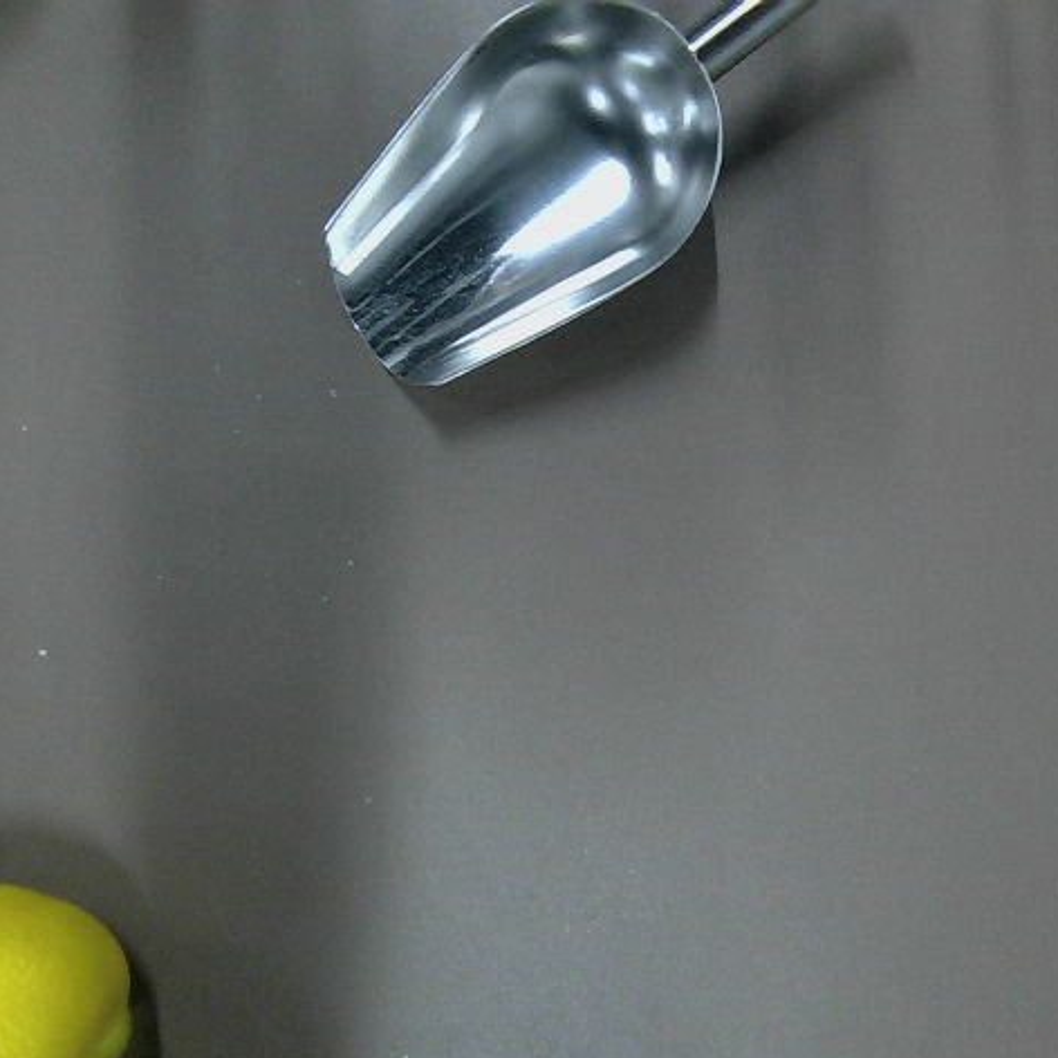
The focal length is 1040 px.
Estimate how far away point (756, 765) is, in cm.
37.5
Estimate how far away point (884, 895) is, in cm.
37.4
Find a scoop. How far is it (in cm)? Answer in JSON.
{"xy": [525, 193], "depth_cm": 34.7}
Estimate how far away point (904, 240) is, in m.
0.375
